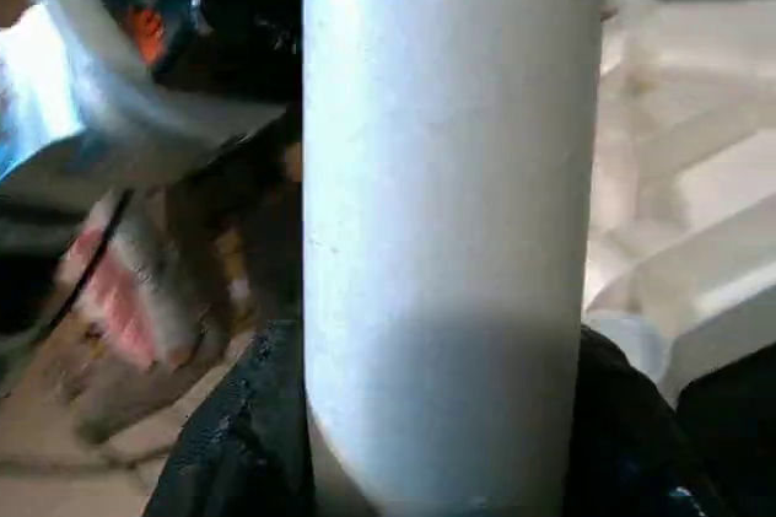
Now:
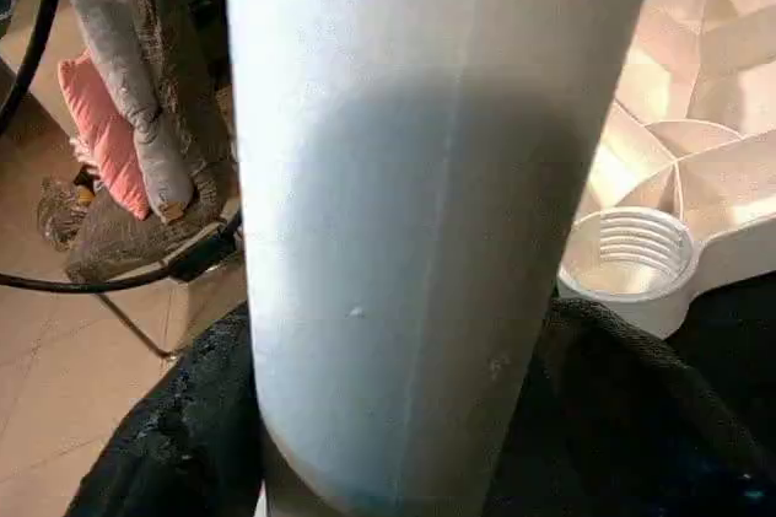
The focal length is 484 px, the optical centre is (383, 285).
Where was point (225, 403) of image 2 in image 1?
on the gripper
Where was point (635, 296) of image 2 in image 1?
hidden
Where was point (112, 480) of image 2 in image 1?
on the gripper
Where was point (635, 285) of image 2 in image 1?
hidden
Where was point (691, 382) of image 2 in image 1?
on the gripper
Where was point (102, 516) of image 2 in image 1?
on the gripper
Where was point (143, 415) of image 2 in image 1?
on the gripper
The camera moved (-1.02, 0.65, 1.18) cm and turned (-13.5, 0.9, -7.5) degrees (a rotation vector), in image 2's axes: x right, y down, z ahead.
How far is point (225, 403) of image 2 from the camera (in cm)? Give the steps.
Same point in image 1: it moves with the camera, so can't triangulate
Estimated depth ≈ 6.8 cm
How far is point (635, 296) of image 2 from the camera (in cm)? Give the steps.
Same point in image 1: hidden, so can't triangulate
Estimated depth ≈ 18.5 cm
